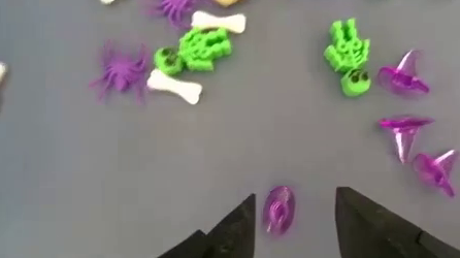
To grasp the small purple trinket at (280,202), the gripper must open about 0.6 in.
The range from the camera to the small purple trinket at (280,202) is 6.0 in.
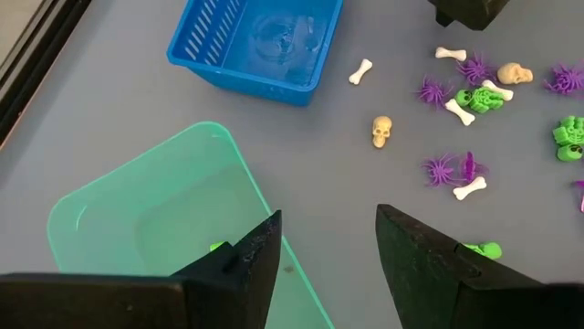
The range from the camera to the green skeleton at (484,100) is 9.2 in.
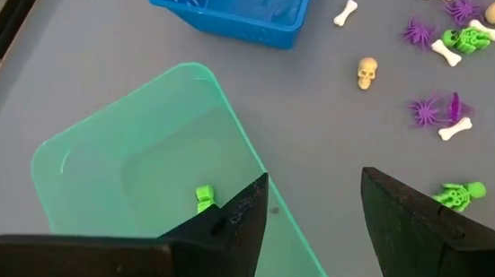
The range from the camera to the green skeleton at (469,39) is 8.9 in.
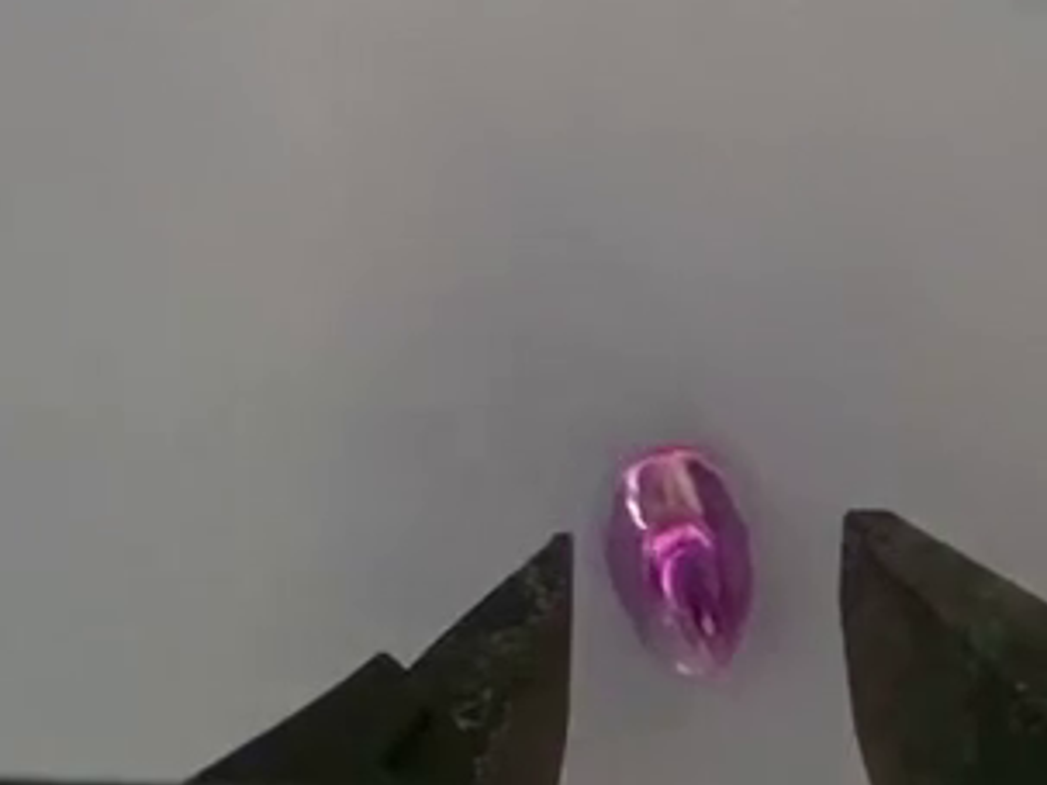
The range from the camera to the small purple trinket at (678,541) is 4.5 in.
